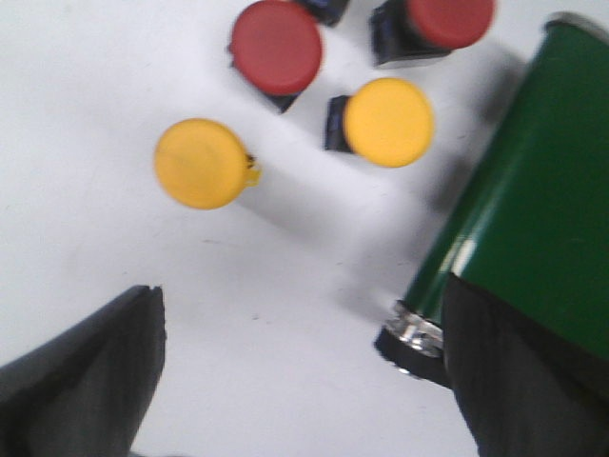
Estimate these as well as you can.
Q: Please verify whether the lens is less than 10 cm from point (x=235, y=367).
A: Nope.
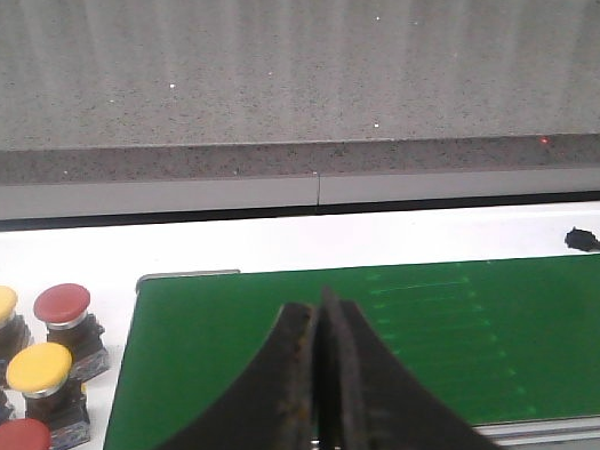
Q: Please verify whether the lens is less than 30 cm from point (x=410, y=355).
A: Nope.
